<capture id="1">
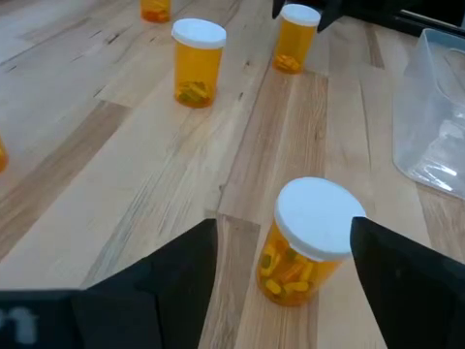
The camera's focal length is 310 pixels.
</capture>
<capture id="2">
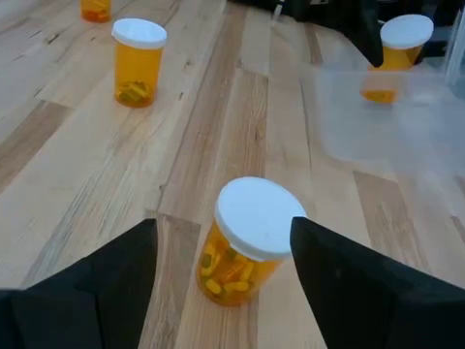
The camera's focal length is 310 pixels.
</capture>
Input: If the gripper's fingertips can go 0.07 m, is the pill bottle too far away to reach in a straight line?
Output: nope
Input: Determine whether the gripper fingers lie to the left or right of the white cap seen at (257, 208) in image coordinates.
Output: left
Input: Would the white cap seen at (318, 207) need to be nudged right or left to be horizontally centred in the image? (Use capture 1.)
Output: left
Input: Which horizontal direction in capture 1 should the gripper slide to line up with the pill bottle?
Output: right
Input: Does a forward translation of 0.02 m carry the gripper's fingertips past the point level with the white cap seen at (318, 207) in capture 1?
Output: nope
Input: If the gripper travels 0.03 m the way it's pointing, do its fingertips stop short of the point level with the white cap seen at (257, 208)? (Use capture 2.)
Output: yep
